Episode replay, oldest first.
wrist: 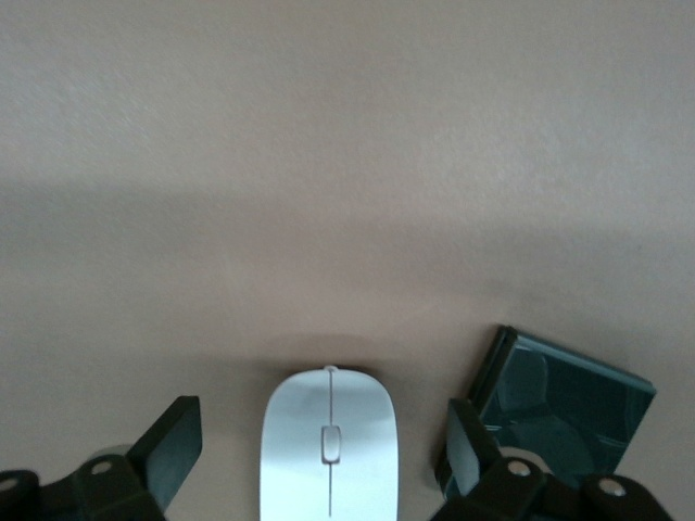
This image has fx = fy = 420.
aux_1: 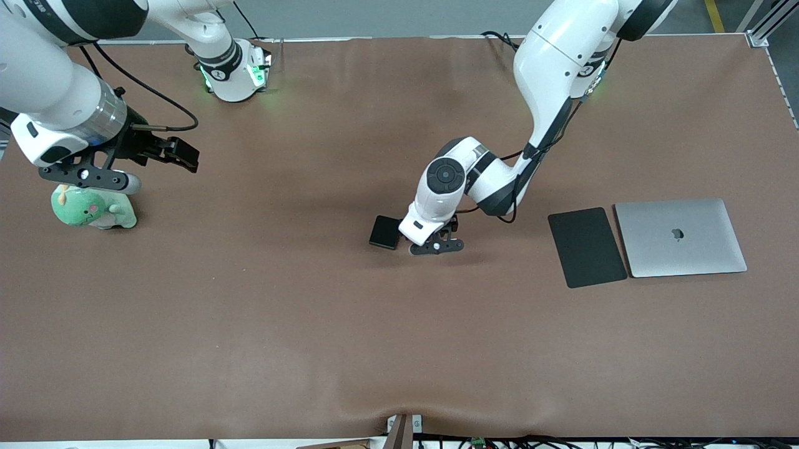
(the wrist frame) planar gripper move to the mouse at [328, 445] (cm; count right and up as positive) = 0.1, -1.0
